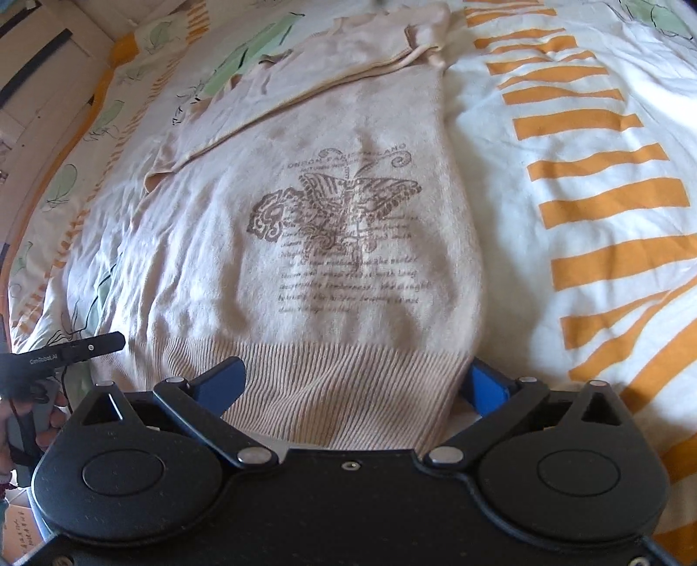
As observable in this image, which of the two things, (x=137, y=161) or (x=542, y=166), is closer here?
(x=542, y=166)

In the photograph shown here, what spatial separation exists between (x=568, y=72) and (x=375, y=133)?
0.498 ft

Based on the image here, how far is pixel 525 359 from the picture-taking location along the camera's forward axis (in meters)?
0.12

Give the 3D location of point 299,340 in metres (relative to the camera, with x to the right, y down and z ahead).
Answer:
(-0.027, 0.027, 0.161)

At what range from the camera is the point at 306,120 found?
0.24 m

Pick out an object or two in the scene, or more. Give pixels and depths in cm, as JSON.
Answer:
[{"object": "ribbed hem", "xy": [322, 383], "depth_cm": 14.2}]

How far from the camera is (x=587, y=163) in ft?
0.44

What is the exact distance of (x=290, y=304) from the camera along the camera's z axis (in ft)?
0.56

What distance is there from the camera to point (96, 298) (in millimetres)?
320

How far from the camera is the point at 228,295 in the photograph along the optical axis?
0.629 ft

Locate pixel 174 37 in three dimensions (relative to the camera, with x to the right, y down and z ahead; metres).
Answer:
(-0.630, -0.878, 0.763)

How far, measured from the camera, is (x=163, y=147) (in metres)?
0.38

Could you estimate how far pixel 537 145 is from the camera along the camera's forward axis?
15.0 centimetres

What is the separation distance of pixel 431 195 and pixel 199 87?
1.859 ft

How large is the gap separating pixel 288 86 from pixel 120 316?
27.8 centimetres

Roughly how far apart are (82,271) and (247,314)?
1.345ft

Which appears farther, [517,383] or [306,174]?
[306,174]

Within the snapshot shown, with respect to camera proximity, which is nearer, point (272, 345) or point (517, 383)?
point (517, 383)
